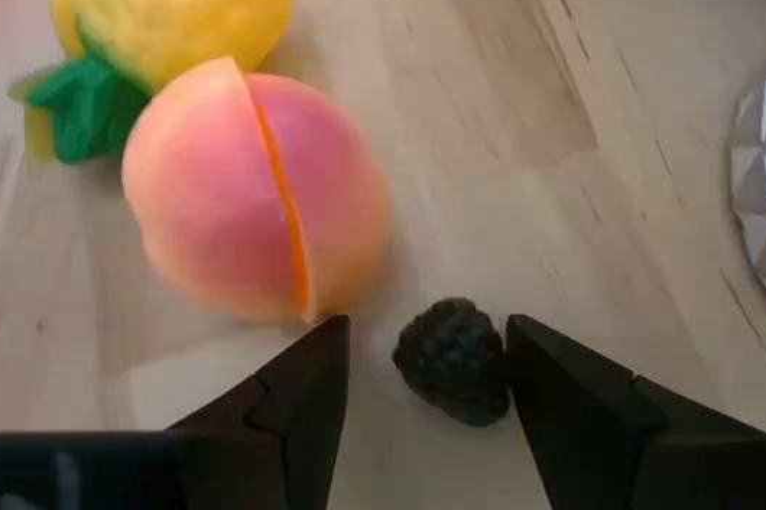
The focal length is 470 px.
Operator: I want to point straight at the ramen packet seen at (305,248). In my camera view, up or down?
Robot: Can't see any ramen packet.
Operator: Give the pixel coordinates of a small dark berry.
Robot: (454,357)
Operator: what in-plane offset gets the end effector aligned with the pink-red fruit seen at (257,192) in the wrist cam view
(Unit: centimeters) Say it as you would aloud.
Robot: Three centimetres left, then four centimetres up.
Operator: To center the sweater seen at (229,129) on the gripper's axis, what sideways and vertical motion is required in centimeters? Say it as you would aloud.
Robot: Not in the image.
